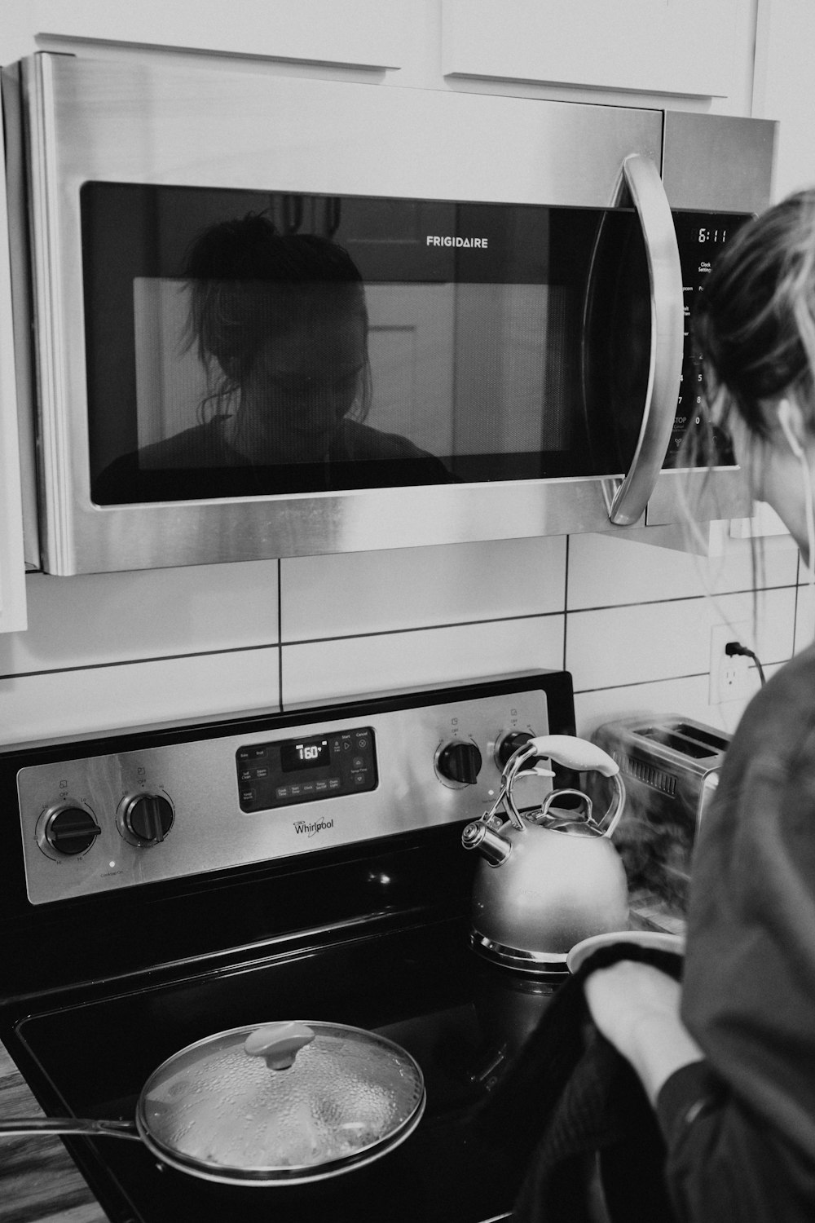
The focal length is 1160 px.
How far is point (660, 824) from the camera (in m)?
1.473
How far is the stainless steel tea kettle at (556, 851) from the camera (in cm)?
124.2
